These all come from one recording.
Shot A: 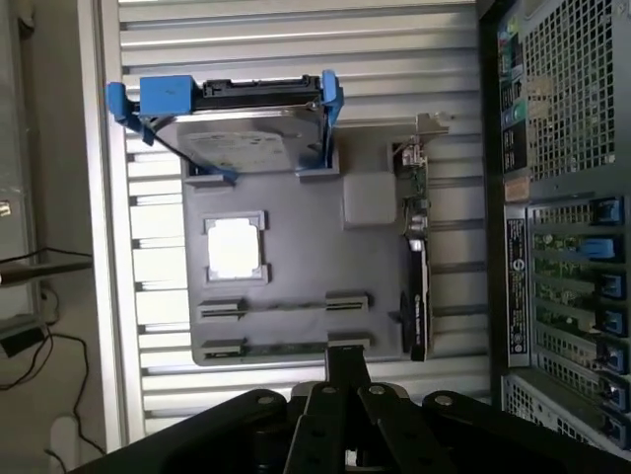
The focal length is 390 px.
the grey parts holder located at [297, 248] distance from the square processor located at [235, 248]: 54 millimeters
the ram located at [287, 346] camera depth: 347 millimeters
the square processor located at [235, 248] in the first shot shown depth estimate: 334 millimeters
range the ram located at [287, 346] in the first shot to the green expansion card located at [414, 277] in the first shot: 137 millimeters
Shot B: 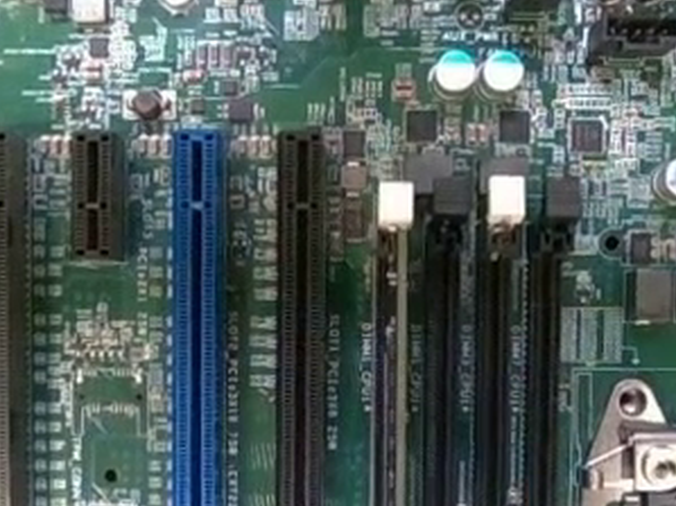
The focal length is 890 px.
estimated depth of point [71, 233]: 184 millimeters
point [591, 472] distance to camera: 178 millimeters
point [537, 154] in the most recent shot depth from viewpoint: 184 millimeters
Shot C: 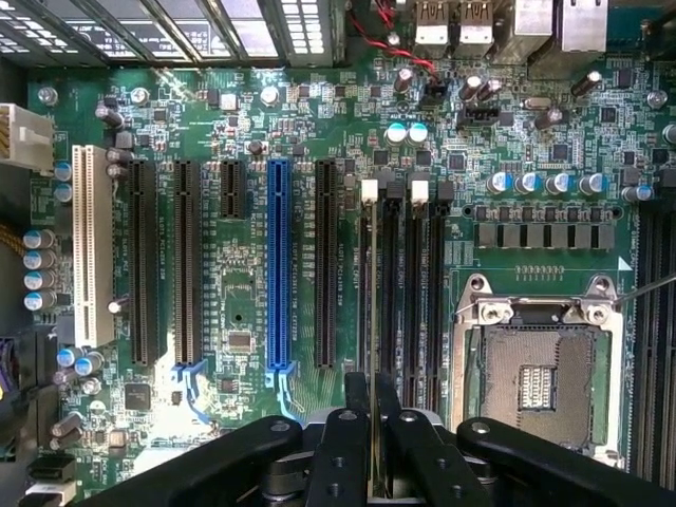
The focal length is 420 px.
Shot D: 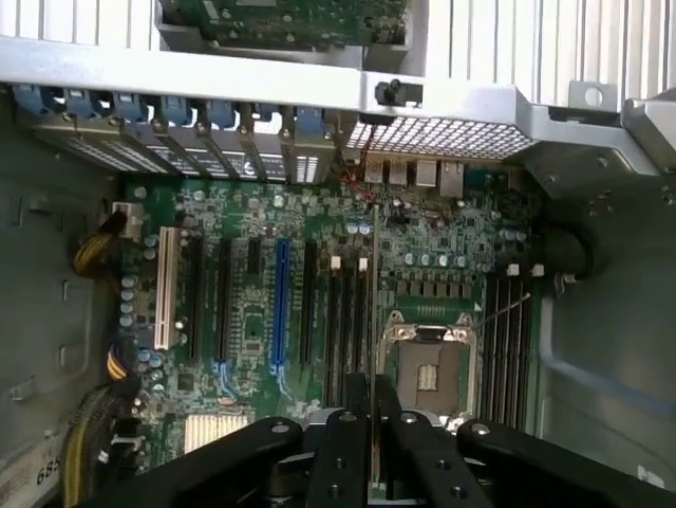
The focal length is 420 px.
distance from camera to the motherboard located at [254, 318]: 311 millimeters
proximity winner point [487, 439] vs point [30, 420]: point [487, 439]
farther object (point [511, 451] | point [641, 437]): point [641, 437]
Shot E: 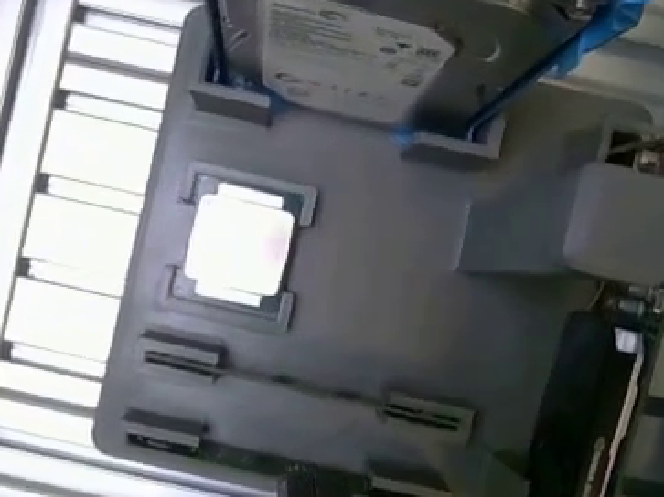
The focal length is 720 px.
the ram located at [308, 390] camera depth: 317 millimeters
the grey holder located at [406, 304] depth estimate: 326 millimeters
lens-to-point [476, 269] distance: 302 millimeters
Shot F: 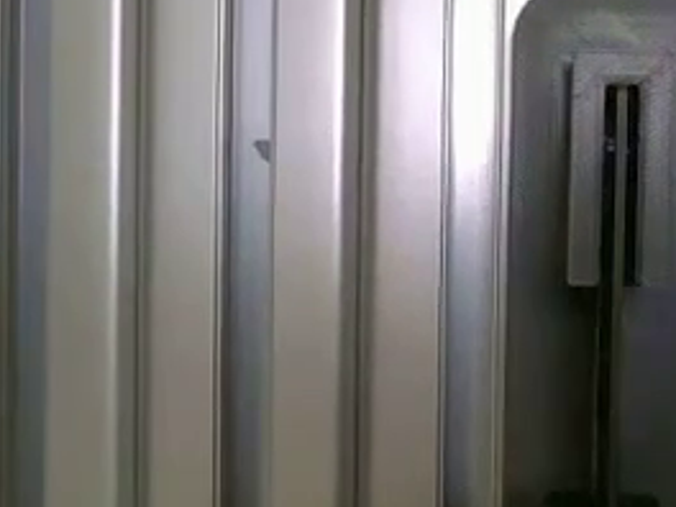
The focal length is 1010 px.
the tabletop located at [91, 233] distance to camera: 191 millimeters
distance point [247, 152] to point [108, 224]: 28 millimeters
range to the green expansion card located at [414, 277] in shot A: 277 millimeters
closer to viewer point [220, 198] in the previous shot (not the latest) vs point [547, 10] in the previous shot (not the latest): point [547, 10] in the previous shot (not the latest)
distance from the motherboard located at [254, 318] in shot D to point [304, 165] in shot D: 127 millimeters
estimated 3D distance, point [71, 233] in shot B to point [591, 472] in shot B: 117 millimeters
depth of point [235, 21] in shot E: 231 millimeters
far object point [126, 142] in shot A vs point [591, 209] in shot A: point [126, 142] in shot A
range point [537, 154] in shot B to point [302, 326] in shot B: 59 millimeters
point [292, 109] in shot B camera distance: 186 millimeters
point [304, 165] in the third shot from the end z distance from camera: 245 millimeters
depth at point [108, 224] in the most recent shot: 191 millimeters
